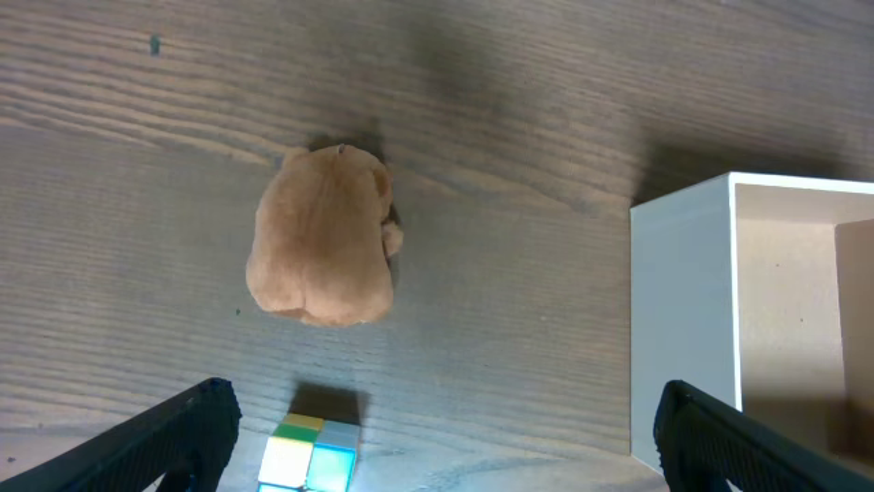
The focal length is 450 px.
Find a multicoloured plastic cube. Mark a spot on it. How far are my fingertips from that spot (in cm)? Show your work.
Where the fingertips would meet: pixel (436, 404), depth ≈ 9.5 cm
Multicoloured plastic cube: pixel (310, 453), depth ≈ 25.4 cm
Forward = object depth - fingertip depth = 25.4 - 9.5 = 15.9 cm
Right of the fingertips ≈ -7.4 cm
Down from the fingertips ≈ 8.5 cm
Distance = √(forward² + right² + down²) = √(15.9² + (-7.4)² + 8.5²) = 19.5 cm
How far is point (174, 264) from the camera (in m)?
0.298
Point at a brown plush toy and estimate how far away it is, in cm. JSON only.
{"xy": [329, 238], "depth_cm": 23.3}
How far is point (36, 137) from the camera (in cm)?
29.6
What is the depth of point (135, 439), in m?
0.068
